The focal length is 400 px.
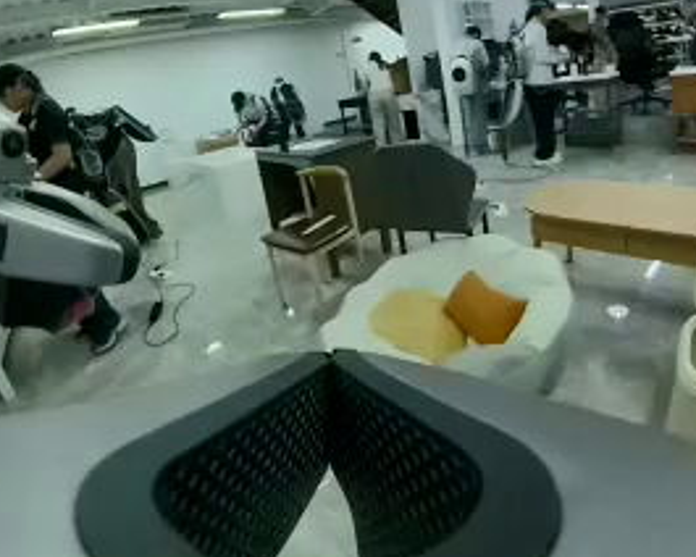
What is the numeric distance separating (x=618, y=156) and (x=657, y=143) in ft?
2.047

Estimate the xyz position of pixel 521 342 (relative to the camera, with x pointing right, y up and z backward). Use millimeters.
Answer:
(495, -199, -1135)

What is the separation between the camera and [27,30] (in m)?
3.672

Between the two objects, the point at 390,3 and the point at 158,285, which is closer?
the point at 158,285

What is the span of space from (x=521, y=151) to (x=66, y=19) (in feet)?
19.335

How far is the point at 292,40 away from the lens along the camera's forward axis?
467.1 centimetres

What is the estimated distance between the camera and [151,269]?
10.158ft

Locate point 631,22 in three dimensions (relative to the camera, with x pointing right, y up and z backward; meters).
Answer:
(3.274, 2.657, -3.307)

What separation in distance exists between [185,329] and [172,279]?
779 millimetres

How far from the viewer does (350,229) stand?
79.39 inches

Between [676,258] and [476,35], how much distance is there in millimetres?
3889

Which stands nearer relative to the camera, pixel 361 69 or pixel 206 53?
pixel 206 53

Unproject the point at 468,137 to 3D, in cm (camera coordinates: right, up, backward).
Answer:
(148.0, 164.2, -448.4)

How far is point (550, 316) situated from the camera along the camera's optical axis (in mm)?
1135

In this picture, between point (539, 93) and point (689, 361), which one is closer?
point (689, 361)

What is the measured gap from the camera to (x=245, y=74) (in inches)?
184.73

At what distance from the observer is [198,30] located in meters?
4.338

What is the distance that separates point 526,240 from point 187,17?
4883mm

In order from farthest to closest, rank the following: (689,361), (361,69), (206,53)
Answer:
(361,69) > (206,53) > (689,361)

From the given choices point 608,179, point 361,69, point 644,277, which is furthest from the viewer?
point 361,69

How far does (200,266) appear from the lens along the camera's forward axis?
3.045 meters

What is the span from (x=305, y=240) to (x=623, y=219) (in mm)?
1375

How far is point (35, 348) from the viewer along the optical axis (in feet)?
7.276
